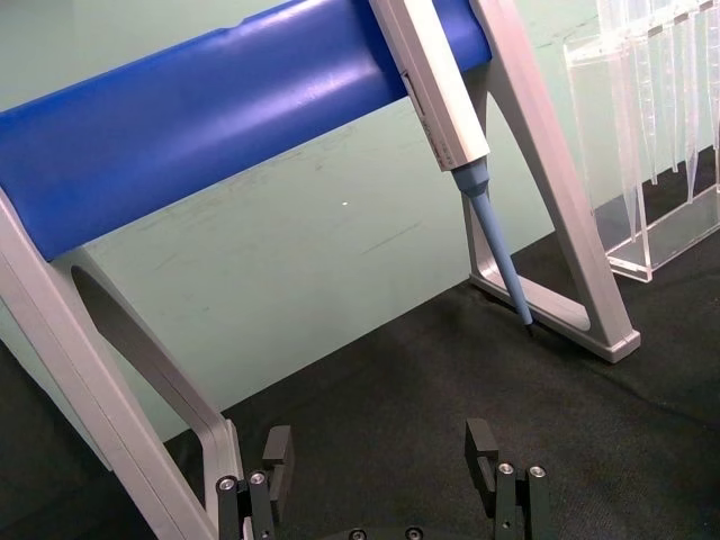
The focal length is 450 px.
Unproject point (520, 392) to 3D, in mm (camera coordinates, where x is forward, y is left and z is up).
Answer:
(296, -106, -86)

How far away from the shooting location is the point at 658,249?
0.361 metres

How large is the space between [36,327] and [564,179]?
292mm

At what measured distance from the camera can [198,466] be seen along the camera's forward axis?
1.172 feet

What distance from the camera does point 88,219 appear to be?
0.691 feet

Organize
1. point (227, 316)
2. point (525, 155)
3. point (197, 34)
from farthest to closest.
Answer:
point (227, 316) > point (197, 34) > point (525, 155)

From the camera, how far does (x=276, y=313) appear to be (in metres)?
0.718

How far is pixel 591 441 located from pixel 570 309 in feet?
0.362

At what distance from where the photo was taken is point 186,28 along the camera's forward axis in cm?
55.3

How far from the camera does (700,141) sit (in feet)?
1.359

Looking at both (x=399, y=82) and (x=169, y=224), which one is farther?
(x=169, y=224)

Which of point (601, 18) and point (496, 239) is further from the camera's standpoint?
point (601, 18)

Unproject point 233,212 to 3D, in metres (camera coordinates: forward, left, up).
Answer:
(0.644, 0.186, 0.074)

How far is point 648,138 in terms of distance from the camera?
15.00 inches

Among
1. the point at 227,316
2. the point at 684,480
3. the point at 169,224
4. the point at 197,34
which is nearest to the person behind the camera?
the point at 684,480

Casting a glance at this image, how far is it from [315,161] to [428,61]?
460 mm

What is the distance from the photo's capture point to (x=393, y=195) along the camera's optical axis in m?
0.722

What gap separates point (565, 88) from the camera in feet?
2.470

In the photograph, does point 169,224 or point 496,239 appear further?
point 169,224

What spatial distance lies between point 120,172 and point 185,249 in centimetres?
44.6

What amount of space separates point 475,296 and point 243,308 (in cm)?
41.1

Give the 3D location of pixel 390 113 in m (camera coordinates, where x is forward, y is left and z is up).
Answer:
(0.674, -0.044, 0.229)

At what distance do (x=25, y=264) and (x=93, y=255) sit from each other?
45.2cm
